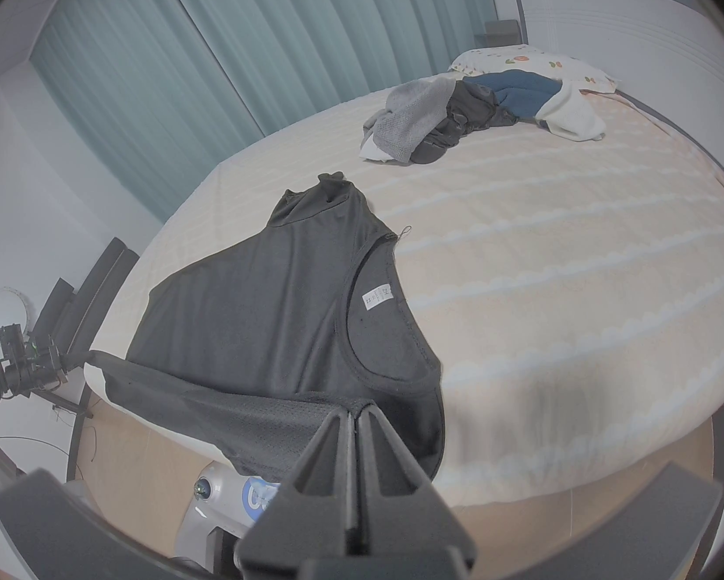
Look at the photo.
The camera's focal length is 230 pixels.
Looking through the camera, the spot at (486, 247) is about 0.23 m away.
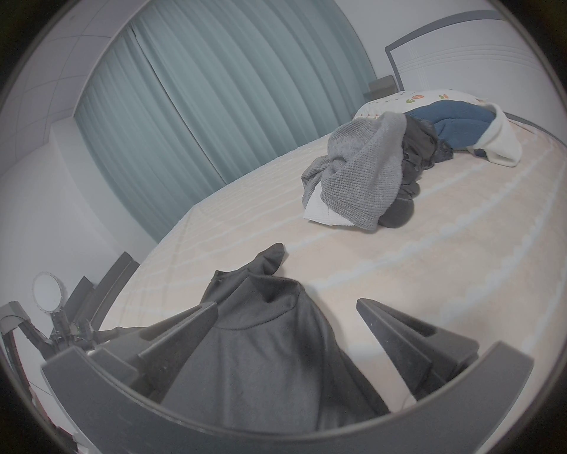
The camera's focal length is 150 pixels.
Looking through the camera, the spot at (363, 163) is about 0.15 m away.
